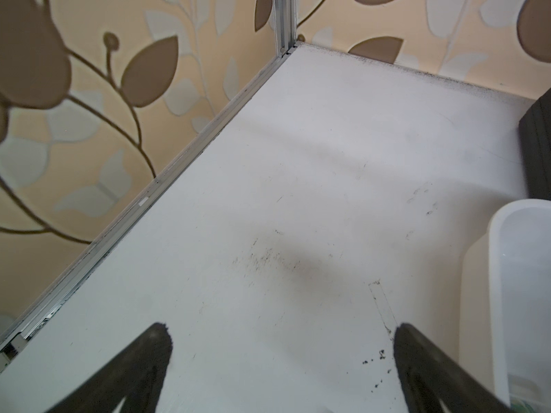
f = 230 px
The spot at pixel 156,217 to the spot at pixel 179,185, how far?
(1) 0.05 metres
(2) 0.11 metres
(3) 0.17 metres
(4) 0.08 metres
(1)
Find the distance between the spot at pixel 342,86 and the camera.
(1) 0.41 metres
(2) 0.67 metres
(1)
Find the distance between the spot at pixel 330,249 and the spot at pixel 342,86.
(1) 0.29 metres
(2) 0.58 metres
(1)
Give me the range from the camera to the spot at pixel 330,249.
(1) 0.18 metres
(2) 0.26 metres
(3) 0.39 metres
(2)
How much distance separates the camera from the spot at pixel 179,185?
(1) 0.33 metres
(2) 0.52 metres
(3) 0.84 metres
(1)
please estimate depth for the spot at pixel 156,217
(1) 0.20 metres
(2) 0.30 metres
(2)
